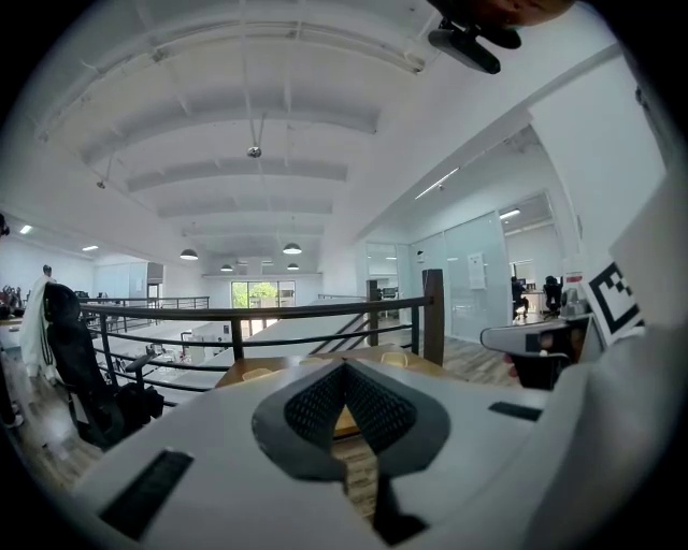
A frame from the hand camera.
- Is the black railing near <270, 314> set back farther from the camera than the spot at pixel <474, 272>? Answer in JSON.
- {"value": false}
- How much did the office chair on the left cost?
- I can't tell that from the photo.
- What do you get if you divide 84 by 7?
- Dividing 84 by 7 gives 12.
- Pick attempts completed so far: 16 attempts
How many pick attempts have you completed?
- 16 attempts.
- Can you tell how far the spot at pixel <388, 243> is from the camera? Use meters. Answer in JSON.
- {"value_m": 4.34}
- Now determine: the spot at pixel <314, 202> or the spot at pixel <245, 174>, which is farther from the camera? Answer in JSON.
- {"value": "spot at pixel <314, 202>"}
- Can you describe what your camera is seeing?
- I see a fisheye view of a bright, white-ceilinged upper floor of an office, with a dark railing, desks, chairs, hanging lamps and glass-walled rooms.
